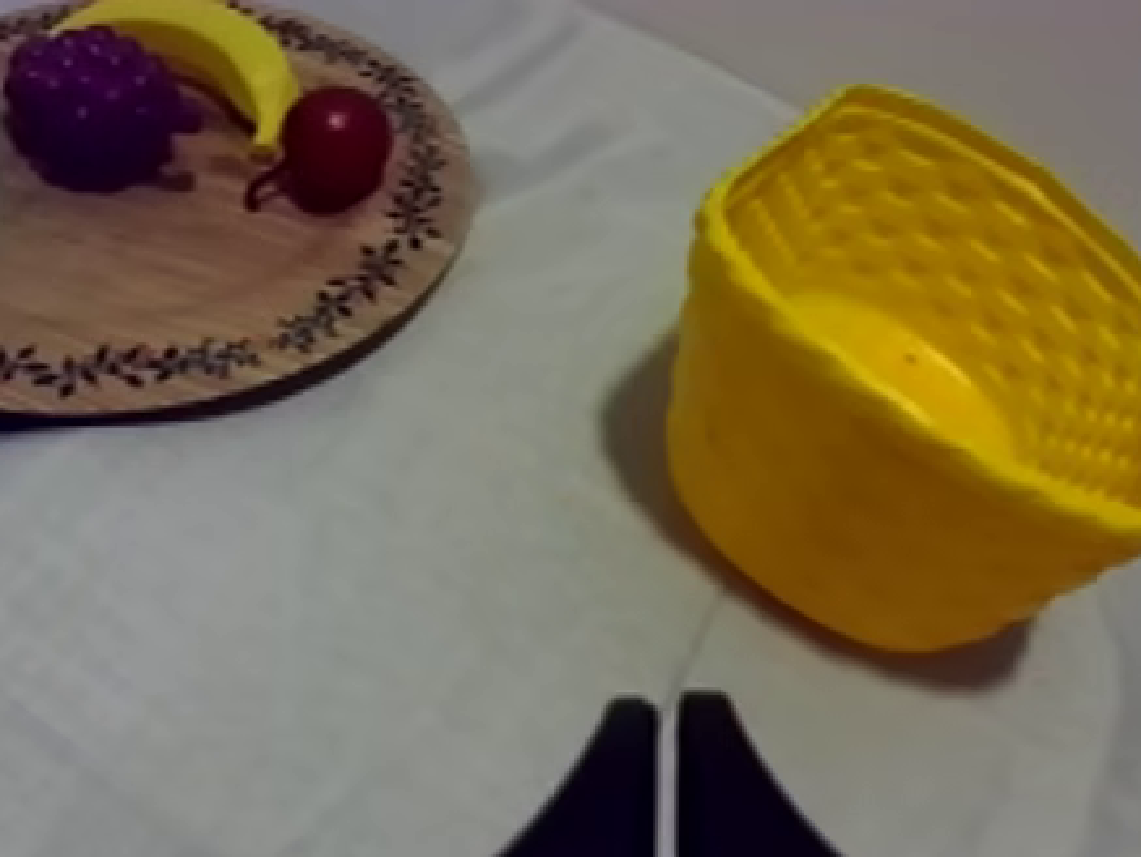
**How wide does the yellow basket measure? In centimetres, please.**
16.5 centimeters

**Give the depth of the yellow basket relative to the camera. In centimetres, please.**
28.2 centimeters

